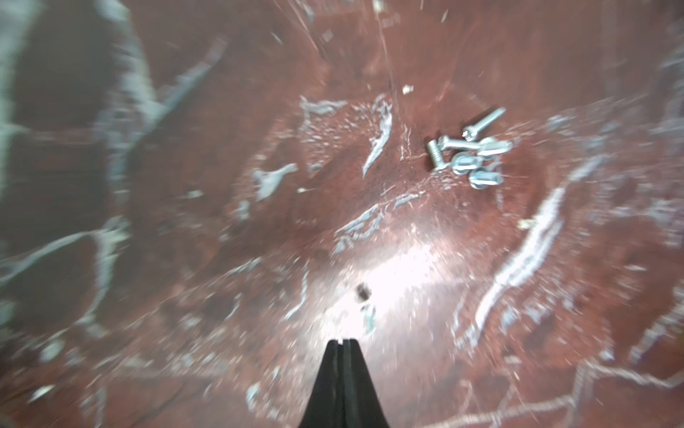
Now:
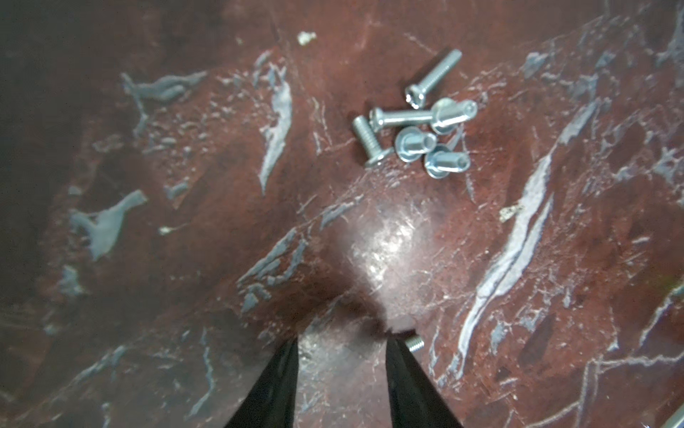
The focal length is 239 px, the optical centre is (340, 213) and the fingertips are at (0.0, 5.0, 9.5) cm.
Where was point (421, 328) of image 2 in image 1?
[450, 296]
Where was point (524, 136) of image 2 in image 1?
[543, 171]
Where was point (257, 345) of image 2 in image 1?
[337, 279]
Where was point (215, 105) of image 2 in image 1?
[347, 121]
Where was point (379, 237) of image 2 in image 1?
[431, 222]
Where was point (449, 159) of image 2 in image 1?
[488, 177]
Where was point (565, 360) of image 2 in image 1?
[563, 356]
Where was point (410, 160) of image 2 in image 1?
[460, 173]
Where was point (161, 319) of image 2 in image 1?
[285, 246]
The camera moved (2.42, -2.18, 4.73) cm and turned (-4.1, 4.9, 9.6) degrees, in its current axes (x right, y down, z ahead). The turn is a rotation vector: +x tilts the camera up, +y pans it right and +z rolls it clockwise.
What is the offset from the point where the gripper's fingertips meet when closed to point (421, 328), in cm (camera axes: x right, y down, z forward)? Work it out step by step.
Match in image 1: (450, 296)
Lens distortion: small
Without the rotation = (450, 296) rotated by (4.1, -4.9, -9.6) degrees = (434, 258)
Parallax in y = 258 − 328 = -70 px
Pixels from centre = 258 − 213 = 45 px
Depth = (focal length × move down − pixels from centre × move ahead) / parallax = (239 × (-2.18) − 45 × 4.73) / (-70) = (-521.02 − 212.85) / (-70) = -733.87 / (-70) = 10.5 cm
Right of the camera ≈ 3.6 cm
Down from the camera ≈ 4.7 cm
Offset = (right, down, depth) − fingertips = (3.6, 4.7, 10.5) − (0.0, 5.0, 9.5) = (3.6, -0.3, 1.0) cm
Between the fingers? maybe
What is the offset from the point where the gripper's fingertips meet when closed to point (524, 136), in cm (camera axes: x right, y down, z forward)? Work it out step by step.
Match in image 1: (543, 171)
Lens distortion: small
Without the rotation = (543, 171) rotated by (4.1, -4.9, -9.6) degrees = (503, 126)
Parallax in x = 503 − 524 = -21 px
Pixels from centre = 503 − 340 = 163 px
Depth = (focal length × move right − pixels from centre × move ahead) / parallax = (239 × 2.42 − 163 × 4.73) / (-21) = (578.38 − 770.99) / (-21) = -192.61 / (-21) = 9.2 cm
Right of the camera ≈ 7.1 cm
Down from the camera ≈ -2.8 cm
Offset = (right, down, depth) − fingertips = (7.1, -2.8, 9.2) − (0.0, 5.0, 9.5) = (7.1, -7.8, -0.3) cm
Between the fingers? no
